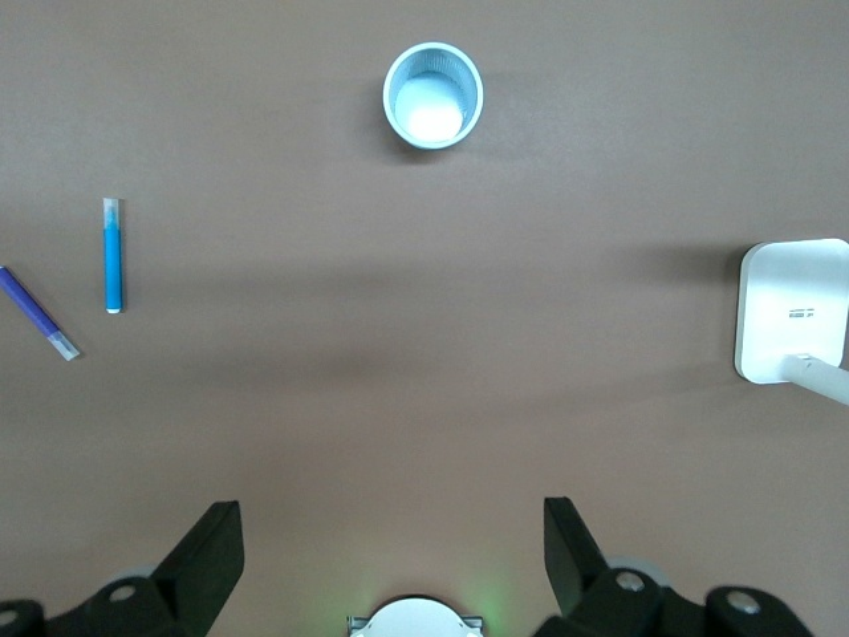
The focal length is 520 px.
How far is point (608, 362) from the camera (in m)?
0.62
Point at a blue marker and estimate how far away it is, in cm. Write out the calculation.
Location: (110, 205)
Edge pixels: (112, 199), (112, 312)
Size in pixels = 312 - 199 = 113 px
True size ~ 12.8 cm
Distance from the camera = focal length * true size / size in pixels = 520 * 12.8 / 113 = 58.9 cm
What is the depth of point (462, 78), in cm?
50.5
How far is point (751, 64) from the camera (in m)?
0.54
